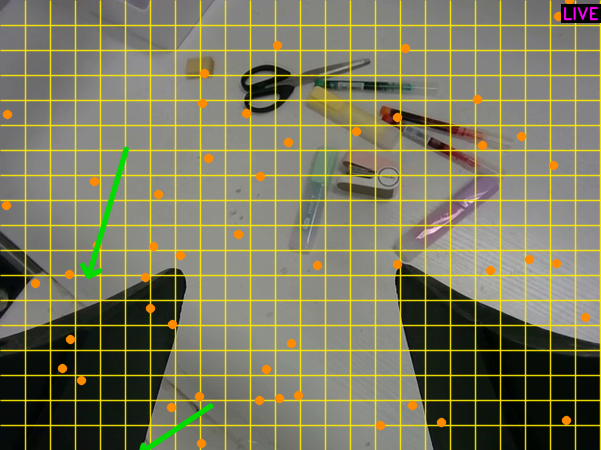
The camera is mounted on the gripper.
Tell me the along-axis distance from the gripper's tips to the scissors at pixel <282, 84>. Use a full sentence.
Ignoring sideways offset, the scissors at pixel <282, 84> are ahead of the fingertips along the gripper's pointing direction by 0.339 m.
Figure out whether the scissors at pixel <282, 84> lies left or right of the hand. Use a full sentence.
The lateral correction needed for the scissors at pixel <282, 84> is to the left.
